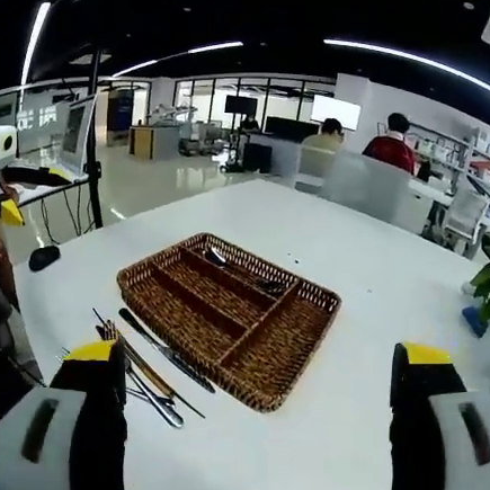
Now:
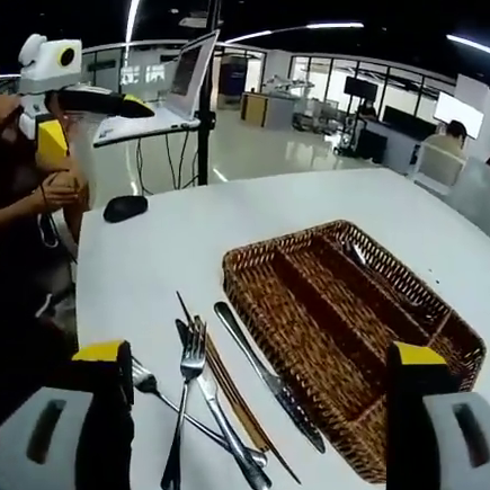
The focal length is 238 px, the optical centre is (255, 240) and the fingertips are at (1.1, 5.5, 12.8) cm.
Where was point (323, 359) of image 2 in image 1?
[198, 330]
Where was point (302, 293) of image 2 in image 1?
[176, 291]
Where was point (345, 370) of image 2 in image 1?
[215, 334]
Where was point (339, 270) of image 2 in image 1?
[204, 270]
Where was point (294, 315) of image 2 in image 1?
[173, 306]
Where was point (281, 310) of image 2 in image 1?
[163, 305]
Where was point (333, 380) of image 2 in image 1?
[208, 342]
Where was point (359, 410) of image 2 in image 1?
[233, 359]
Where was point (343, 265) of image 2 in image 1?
[204, 266]
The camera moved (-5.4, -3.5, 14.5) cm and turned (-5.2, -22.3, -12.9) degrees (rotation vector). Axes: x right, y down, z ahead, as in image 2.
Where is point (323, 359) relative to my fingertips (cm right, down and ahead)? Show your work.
In image 1: (198, 330)
Lens distortion: too large to triangulate
Depth by eye ~ 24.9 cm
Right of the camera ~ 8.0 cm
Down from the camera ~ 14.1 cm
Offset = (right, down, depth) - fingertips = (8.0, 14.1, 24.9) - (1.1, 5.5, 12.8) = (6.9, 8.6, 12.1) cm
If I closed now, would that point be between the fingertips? no
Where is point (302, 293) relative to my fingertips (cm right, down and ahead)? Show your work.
In image 1: (176, 291)
Lens distortion: too large to triangulate
Depth by eye ~ 30.8 cm
Right of the camera ~ 6.2 cm
Down from the camera ~ 7.0 cm
Offset = (right, down, depth) - fingertips = (6.2, 7.0, 30.8) - (1.1, 5.5, 12.8) = (5.1, 1.5, 18.0) cm
If I closed now, would that point be between the fingertips? no
